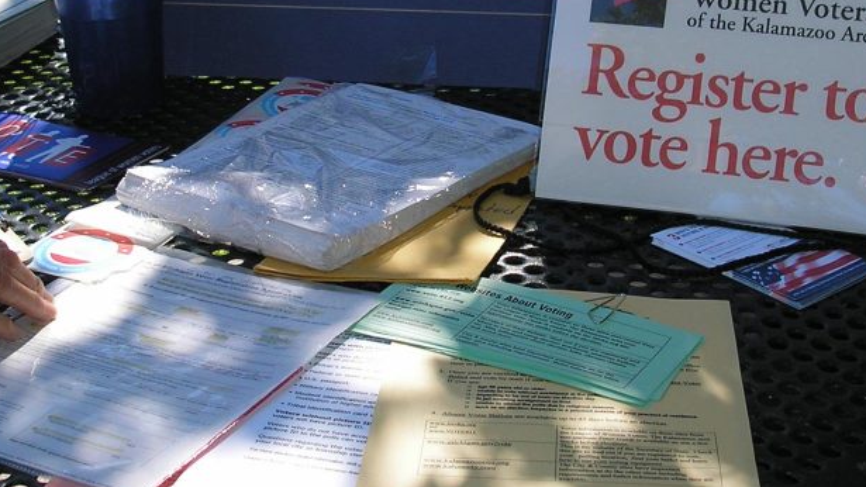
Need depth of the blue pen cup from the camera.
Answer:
I'd say 1.47 metres.
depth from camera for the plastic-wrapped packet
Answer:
Its depth is about 1.36 metres.
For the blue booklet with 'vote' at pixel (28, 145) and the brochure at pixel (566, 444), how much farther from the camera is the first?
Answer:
Roughly 0.34 metres farther from the camera.
